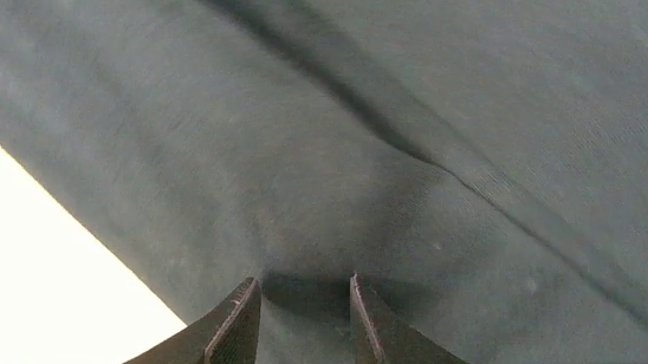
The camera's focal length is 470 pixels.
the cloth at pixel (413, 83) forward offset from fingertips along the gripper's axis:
32 mm
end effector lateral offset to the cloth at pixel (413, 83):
right 32 mm
